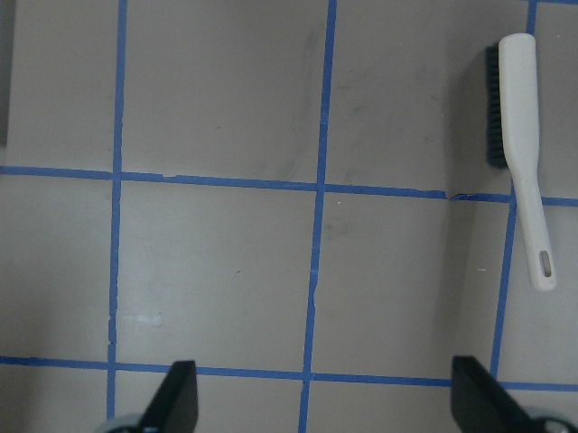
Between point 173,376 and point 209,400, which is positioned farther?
point 209,400

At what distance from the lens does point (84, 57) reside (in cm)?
48.8

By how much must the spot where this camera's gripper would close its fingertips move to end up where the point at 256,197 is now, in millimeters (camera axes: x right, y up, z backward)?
(-58, 80, -348)

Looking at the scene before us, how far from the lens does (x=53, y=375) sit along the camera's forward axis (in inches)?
20.64

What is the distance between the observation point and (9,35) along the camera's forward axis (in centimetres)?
48.4

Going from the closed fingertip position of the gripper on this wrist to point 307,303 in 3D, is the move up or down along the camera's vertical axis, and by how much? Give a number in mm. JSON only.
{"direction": "down", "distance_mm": 52}

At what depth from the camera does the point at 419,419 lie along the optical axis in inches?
21.19

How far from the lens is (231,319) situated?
522 mm

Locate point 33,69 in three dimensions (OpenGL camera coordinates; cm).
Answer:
(-30.6, 16.9, -48.8)

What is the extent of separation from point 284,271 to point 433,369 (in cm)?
22.7

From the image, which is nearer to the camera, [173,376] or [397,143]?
[173,376]

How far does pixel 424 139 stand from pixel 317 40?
0.17 m

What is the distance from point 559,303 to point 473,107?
0.27 meters

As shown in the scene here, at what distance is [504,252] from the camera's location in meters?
0.52

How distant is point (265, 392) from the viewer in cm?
53.1

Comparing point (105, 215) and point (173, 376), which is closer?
point (173, 376)

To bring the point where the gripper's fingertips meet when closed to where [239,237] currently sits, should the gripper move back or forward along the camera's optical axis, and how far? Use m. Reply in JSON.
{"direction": "forward", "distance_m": 0.353}

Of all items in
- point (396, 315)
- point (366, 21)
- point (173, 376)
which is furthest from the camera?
point (396, 315)

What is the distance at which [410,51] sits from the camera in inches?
19.48

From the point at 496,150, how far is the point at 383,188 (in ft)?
0.47

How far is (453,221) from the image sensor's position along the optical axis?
1.689ft

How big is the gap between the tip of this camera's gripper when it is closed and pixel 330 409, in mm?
422

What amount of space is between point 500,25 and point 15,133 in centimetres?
59.1

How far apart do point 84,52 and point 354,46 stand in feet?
1.04

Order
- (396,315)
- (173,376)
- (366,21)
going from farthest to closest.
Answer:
(396,315) > (366,21) > (173,376)

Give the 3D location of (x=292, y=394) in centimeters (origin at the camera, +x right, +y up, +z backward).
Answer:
(-0.3, -23.1, -53.2)

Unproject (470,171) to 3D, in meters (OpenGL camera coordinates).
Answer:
(0.214, 0.051, -0.509)
